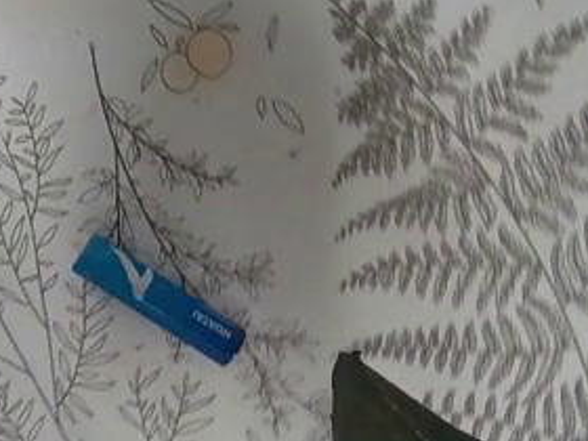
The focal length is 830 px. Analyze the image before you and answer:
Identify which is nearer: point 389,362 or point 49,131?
point 49,131

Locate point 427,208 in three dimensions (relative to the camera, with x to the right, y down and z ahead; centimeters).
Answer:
(2.9, -0.2, 19.3)

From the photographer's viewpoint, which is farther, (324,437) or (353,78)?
(324,437)

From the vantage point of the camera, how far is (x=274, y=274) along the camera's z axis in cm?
19.4

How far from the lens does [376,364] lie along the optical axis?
204mm

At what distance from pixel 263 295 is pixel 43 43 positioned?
7.6 centimetres

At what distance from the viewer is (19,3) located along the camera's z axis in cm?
17.1

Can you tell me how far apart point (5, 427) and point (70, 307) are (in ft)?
0.13

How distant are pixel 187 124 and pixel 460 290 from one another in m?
0.07

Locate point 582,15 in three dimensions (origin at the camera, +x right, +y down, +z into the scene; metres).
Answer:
(0.058, -0.042, 0.182)

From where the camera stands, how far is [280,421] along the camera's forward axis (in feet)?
0.68

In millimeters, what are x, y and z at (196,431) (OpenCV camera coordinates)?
(-25, 54, 206)

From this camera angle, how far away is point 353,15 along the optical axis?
0.18 m

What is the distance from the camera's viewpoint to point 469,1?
0.18 m

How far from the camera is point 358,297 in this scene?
0.650ft

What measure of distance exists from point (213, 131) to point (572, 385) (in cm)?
10.7

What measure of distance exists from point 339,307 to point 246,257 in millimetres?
25

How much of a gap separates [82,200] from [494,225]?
0.307 ft

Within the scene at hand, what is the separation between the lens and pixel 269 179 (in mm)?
187

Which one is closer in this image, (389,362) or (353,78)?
(353,78)

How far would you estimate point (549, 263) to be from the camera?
0.653ft
